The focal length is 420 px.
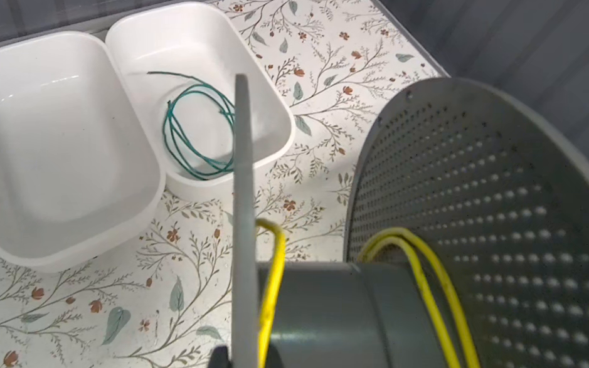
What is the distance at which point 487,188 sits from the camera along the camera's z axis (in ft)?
0.36

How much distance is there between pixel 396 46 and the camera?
687 millimetres

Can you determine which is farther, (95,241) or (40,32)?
(40,32)

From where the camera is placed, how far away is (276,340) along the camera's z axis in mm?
106

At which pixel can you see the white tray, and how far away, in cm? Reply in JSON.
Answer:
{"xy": [187, 31], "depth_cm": 54.8}

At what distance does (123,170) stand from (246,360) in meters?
0.43

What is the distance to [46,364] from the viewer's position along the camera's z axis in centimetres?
36.9

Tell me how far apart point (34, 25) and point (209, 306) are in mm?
434

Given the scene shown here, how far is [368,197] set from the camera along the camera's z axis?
0.19 metres

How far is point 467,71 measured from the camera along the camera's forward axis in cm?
71.8

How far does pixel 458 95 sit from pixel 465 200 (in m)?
0.03

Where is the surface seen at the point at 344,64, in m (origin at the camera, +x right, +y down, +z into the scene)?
(0.073, -0.172, 0.639)

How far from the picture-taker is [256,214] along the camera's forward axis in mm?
489

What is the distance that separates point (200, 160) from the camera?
1.629 ft

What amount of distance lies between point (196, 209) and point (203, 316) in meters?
0.11

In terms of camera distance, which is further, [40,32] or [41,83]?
[40,32]

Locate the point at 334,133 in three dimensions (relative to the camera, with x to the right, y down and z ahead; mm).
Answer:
(50, -65, 573)

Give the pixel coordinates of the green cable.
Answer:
(170,136)

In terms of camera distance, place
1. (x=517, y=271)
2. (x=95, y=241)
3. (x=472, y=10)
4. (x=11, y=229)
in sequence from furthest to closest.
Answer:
(x=472, y=10) → (x=11, y=229) → (x=95, y=241) → (x=517, y=271)
